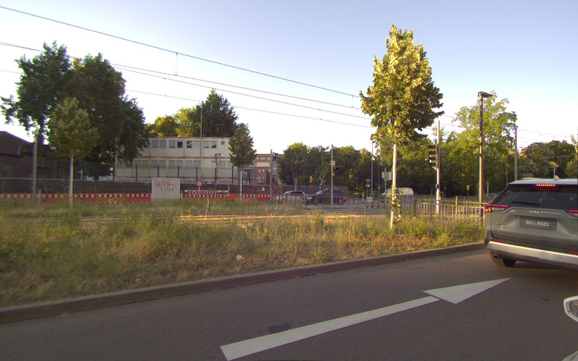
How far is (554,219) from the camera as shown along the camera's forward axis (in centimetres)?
444

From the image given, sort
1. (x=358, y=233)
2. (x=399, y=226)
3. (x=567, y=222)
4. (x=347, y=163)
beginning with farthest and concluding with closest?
(x=347, y=163)
(x=399, y=226)
(x=358, y=233)
(x=567, y=222)

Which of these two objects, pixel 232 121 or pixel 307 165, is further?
pixel 307 165

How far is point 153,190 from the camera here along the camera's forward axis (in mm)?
24402

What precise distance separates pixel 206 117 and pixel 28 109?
24711 millimetres

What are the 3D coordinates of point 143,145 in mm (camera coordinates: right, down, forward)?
(-21337, -5167, 42789)

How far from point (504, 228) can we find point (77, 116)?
19.5 meters

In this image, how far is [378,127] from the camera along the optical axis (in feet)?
31.9

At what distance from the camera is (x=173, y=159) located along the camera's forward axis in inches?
1684

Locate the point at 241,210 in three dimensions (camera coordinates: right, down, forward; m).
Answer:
(-2.83, 1.54, 16.88)

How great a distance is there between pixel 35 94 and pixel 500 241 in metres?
39.2

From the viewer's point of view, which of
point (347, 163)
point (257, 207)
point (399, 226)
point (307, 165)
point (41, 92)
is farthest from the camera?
point (307, 165)

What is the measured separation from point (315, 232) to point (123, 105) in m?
32.5

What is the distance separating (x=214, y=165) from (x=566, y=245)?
37.2 m

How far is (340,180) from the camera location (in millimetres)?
50780

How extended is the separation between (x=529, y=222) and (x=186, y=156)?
42.8m

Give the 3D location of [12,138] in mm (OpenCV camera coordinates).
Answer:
(-47737, -7330, 50699)

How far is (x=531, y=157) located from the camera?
64078 mm

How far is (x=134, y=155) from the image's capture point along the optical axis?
36.7 metres

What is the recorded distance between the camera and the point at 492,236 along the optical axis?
508 centimetres

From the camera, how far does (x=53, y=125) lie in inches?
626

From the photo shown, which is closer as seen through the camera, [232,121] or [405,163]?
[232,121]

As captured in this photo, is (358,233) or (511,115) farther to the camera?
(511,115)
